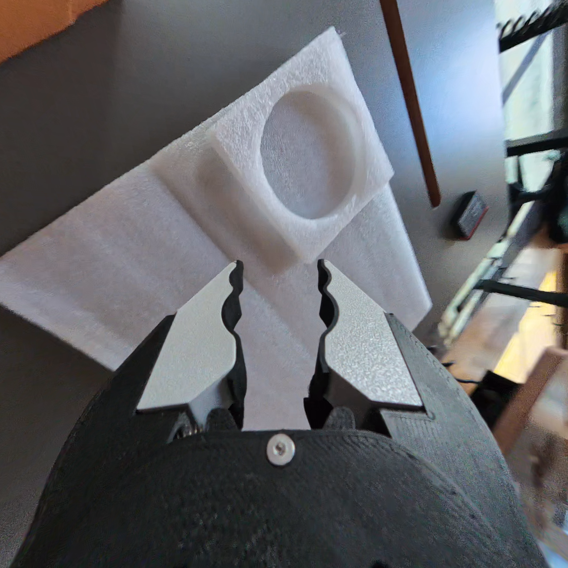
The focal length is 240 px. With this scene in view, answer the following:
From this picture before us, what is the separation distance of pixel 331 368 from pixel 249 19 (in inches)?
8.27

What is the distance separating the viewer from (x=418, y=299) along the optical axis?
311 millimetres

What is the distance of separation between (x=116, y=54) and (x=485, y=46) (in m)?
0.375

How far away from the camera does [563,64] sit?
5.823 feet

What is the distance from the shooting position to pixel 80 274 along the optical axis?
13.6cm

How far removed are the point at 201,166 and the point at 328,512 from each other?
172 mm

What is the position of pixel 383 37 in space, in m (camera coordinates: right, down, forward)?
(0.084, -0.208, 0.201)

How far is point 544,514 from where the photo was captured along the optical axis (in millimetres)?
887

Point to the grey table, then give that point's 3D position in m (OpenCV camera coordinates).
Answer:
(92,107), at (-0.100, -0.092, 0.124)

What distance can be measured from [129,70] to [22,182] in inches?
3.16

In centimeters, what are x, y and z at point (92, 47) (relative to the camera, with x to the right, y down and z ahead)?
(-9.6, -11.8, 11.9)

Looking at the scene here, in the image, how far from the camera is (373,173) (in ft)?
0.675

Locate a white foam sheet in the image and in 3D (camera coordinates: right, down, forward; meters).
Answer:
(123,261), at (-0.098, -0.014, 0.145)

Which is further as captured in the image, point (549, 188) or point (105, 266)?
point (549, 188)

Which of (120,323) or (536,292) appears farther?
(536,292)

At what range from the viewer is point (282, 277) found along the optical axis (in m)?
0.202

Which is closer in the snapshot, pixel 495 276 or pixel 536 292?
pixel 536 292

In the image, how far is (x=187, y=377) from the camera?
0.227 feet

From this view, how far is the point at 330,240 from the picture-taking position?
20.1cm
